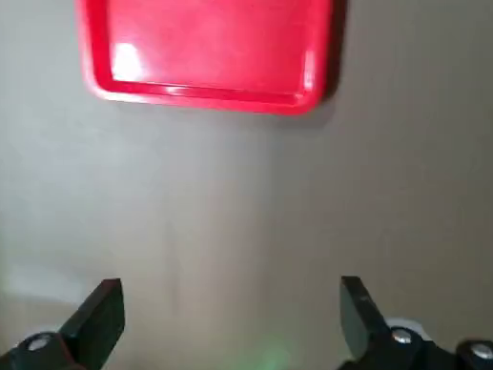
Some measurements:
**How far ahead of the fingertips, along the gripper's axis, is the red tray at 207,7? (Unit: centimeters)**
35.4 centimeters

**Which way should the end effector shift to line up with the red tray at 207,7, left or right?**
left

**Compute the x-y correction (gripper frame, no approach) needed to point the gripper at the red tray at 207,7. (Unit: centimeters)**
5.5 centimeters left; 20.5 centimeters up

